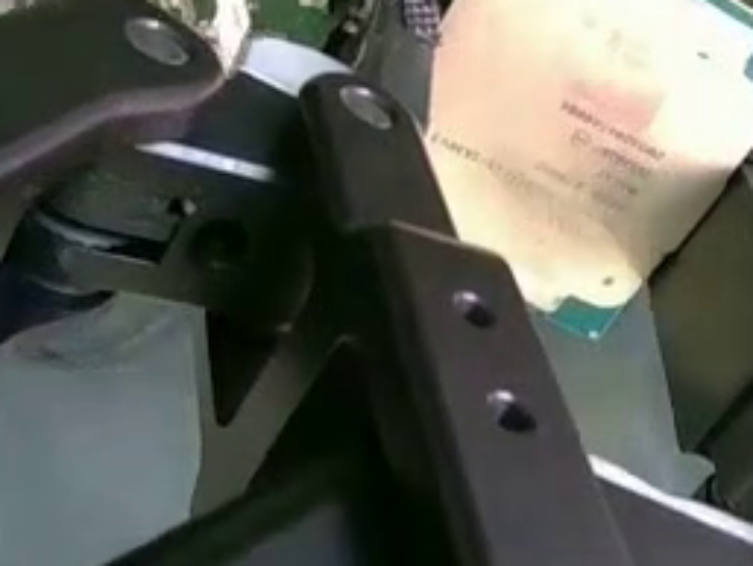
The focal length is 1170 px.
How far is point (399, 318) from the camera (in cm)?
8.6
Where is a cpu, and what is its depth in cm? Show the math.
Location: (605, 133)
Endpoints: (436, 32), (712, 199)
Size in the image = √((712 - 436)² + (199 - 32)²) = 323 px
Physical size ≈ 4.4 cm
Depth = focal length · physical size / size in the image = 1170 · 4.4 / 323 = 15.9 cm
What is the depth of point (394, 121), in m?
0.117
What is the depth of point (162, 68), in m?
0.105
